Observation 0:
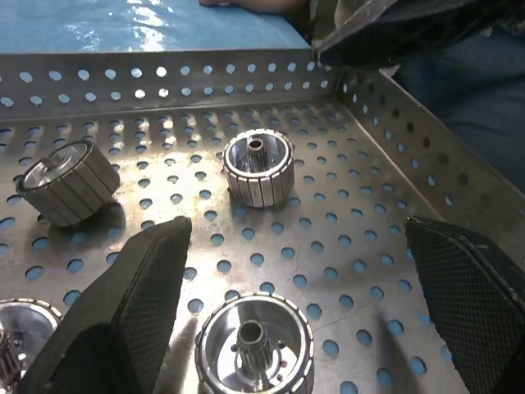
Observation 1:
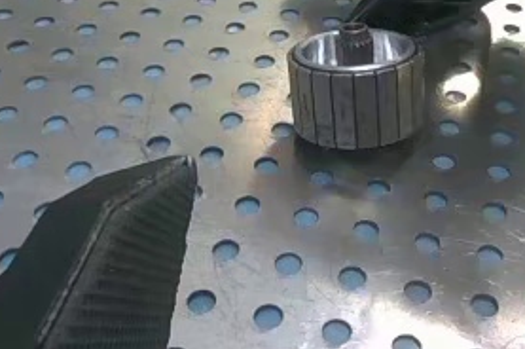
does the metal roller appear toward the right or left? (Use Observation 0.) Left
